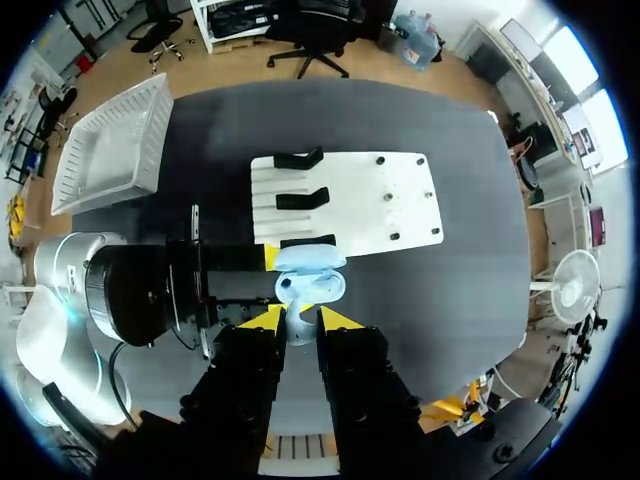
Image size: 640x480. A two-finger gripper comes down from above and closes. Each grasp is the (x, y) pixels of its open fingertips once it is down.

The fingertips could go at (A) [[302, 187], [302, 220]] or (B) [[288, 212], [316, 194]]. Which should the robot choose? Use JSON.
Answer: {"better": "A", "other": "too_narrow"}

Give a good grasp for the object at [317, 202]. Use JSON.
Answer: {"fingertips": [[299, 188], [303, 218]]}

